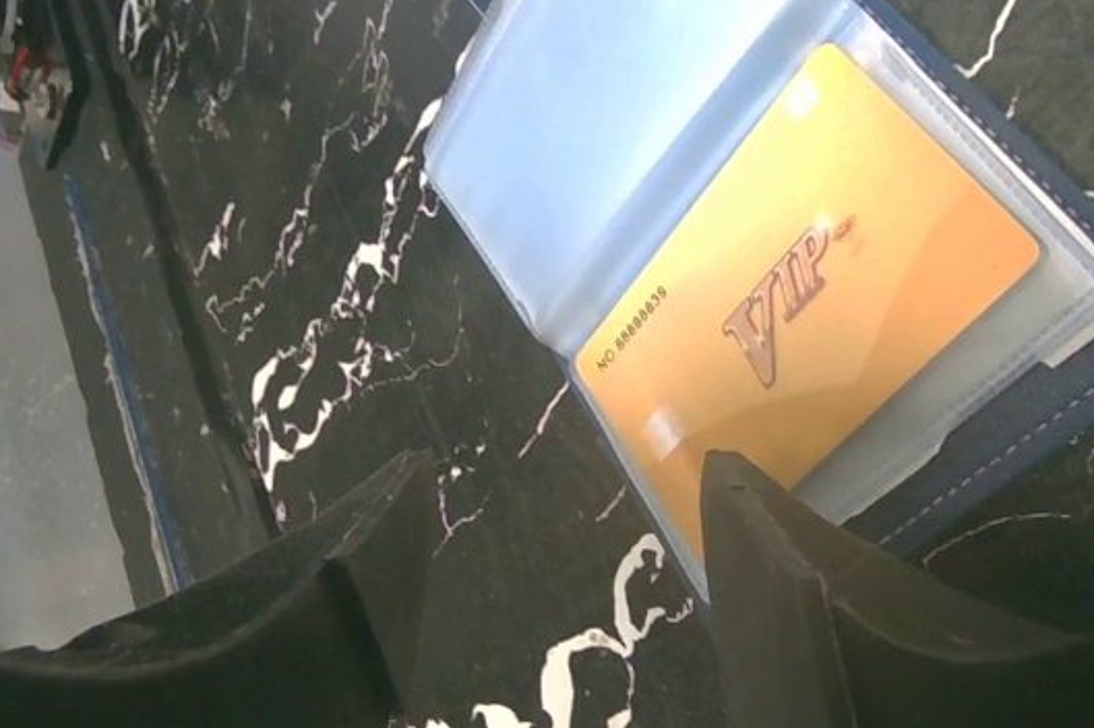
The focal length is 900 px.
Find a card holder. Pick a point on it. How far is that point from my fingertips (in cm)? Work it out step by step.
Where the fingertips would meet: at (567, 469), depth ≈ 14.9 cm
Card holder: at (633, 143), depth ≈ 18.1 cm
Forward = object depth - fingertip depth = 18.1 - 14.9 = 3.2 cm
Right of the fingertips ≈ 1.3 cm
Down from the fingertips ≈ -6.2 cm
Distance = √(forward² + right² + down²) = √(3.2² + 1.3² + (-6.2)²) = 7.1 cm
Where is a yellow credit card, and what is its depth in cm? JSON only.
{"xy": [842, 251], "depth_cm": 15.2}
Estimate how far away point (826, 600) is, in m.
0.082
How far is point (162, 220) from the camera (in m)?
0.392
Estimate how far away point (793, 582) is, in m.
0.088
